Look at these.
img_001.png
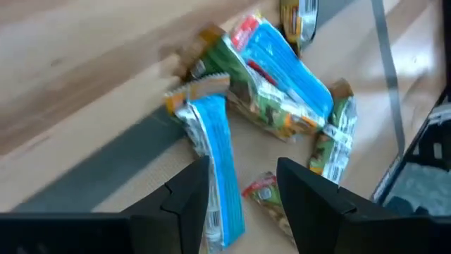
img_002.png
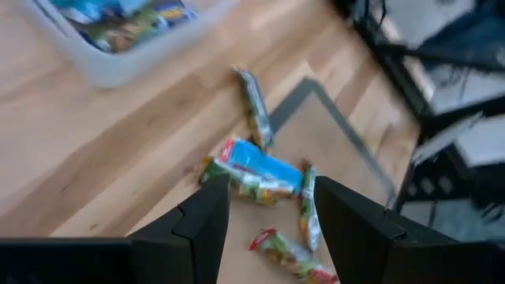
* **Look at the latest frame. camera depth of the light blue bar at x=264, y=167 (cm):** 32
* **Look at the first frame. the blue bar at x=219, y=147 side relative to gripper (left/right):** left
